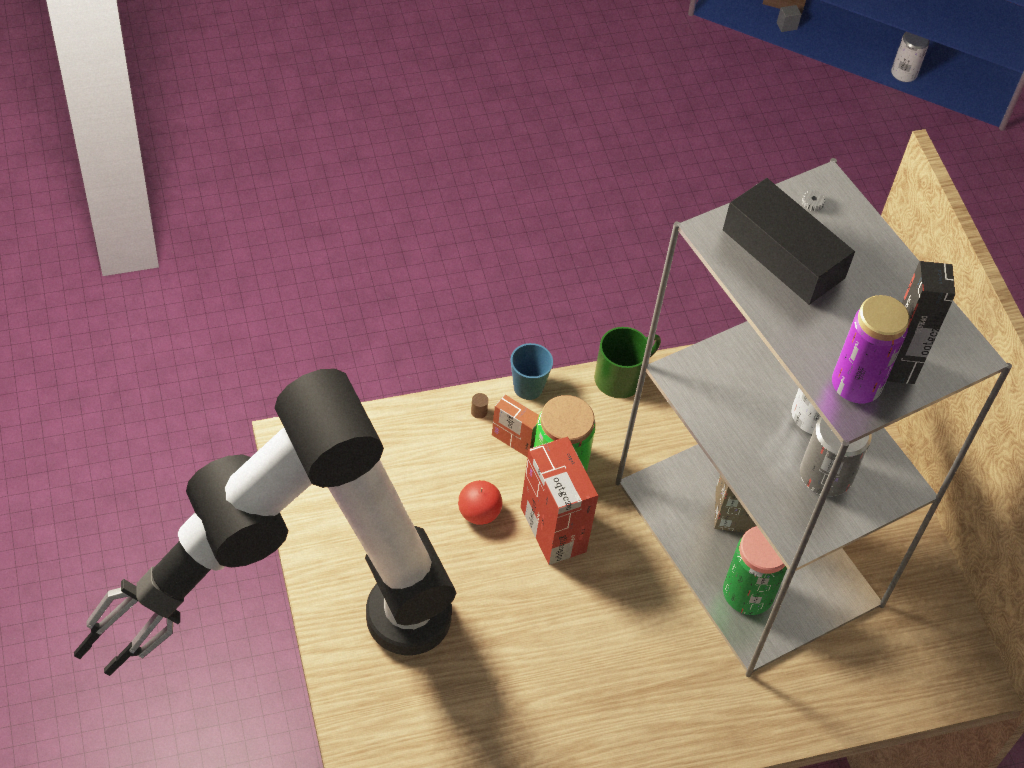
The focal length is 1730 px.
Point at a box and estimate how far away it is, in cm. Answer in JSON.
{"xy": [514, 425], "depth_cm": 268.2}
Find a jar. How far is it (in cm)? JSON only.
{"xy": [753, 574], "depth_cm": 248.7}
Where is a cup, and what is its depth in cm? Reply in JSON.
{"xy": [530, 370], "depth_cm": 280.2}
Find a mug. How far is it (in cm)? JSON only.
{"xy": [621, 361], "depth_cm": 284.1}
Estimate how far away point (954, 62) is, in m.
4.377
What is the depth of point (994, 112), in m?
4.287
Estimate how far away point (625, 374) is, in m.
2.748
